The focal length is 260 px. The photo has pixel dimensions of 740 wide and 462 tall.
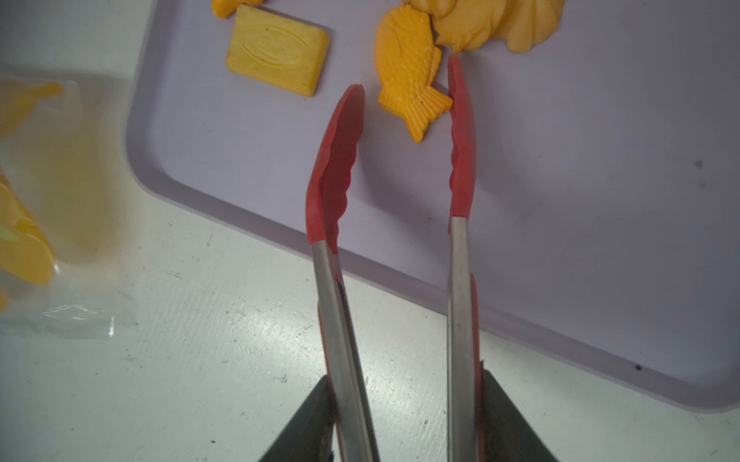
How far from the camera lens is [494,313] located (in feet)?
0.50

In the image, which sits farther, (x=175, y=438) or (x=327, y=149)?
(x=175, y=438)

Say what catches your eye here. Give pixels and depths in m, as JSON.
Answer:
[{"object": "lilac tray", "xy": [560, 200], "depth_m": 0.146}, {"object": "orange fish cookie", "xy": [408, 72], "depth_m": 0.137}, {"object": "yellow rectangular cookie", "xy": [278, 50], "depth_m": 0.148}]

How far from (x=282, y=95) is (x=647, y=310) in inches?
9.55

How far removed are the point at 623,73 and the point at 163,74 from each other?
0.28m

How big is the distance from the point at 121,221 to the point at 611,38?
1.041 ft

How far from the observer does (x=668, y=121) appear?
0.14 m

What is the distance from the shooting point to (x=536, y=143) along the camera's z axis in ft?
0.48

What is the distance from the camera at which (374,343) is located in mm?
163

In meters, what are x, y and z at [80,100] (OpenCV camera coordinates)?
(-0.207, -0.088, 0.178)

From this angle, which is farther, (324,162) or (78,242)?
(78,242)

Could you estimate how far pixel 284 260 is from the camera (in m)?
0.17

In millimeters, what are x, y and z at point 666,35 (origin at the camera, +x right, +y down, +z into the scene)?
(149, -100, 136)

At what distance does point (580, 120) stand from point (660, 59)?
0.05m

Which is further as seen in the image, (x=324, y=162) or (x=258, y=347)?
(x=258, y=347)

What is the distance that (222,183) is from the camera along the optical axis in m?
0.17

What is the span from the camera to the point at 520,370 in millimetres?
154

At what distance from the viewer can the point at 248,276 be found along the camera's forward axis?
17.0 cm
